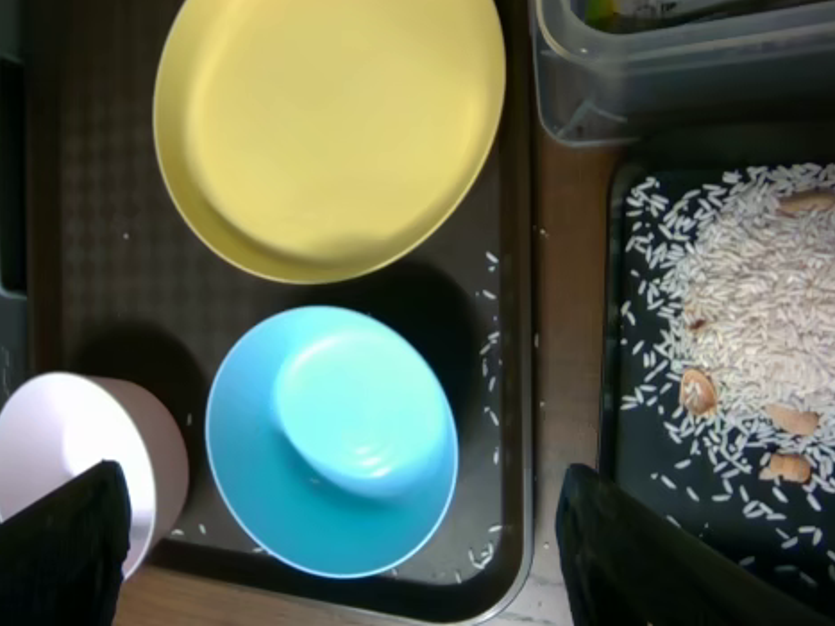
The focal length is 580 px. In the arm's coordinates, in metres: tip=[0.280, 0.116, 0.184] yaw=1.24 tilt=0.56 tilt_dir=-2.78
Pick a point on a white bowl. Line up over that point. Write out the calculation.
White bowl: at (77, 421)
Where the gripper would land: (490, 375)
Gap right in the picture ≈ -0.239 m
Gap up in the picture ≈ -0.040 m
Picture right, in the arm's axes = (cos(yaw), sin(yaw)) = (cos(1.24), sin(1.24)) = (0.325, 0.946)
Picture up, in the arm's axes = (-sin(yaw), cos(yaw)) = (-0.946, 0.325)
Move = gap right * picture right + gap up * picture up = -0.239 * (0.325, 0.946) + (-0.040) * (-0.946, 0.325) = (-0.040, -0.239) m
New position = tip + move = (0.280, 0.116) + (-0.040, -0.239) = (0.240, -0.123) m
Length of the move = sqrt((-0.040)^2 + (-0.239)^2) = 0.242 m
Already lined up (within 0.02 m)? 0.242 >= 0.02, so no
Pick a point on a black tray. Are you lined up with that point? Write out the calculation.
Black tray: at (145, 306)
Where the gripper would land: (490, 375)
Gap right in the picture ≈ -0.200 m
Gap up in the picture ≈ 0.029 m
Picture right, in the arm's axes = (cos(yaw), sin(yaw)) = (cos(1.24), sin(1.24)) = (0.325, 0.946)
Picture up, in the arm's axes = (-sin(yaw), cos(yaw)) = (-0.946, 0.325)
Move = gap right * picture right + gap up * picture up = -0.200 * (0.325, 0.946) + 0.029 * (-0.946, 0.325) = (-0.092, -0.180) m
New position = tip + move = (0.280, 0.116) + (-0.092, -0.180) = (0.188, -0.064) m
Length of the move = sqrt((-0.092)^2 + (-0.180)^2) = 0.202 m
Lined up (within 0.02 m)? 0.202 >= 0.02, so no
